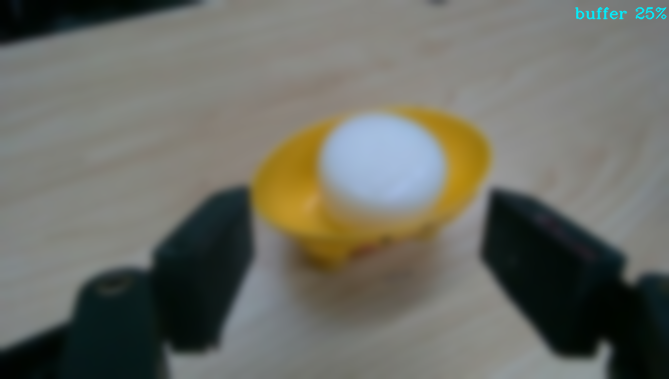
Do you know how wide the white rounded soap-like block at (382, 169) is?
6.3 cm
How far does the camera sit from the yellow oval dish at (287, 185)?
18.7 cm
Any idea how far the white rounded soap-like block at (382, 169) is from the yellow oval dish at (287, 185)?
5.5 cm
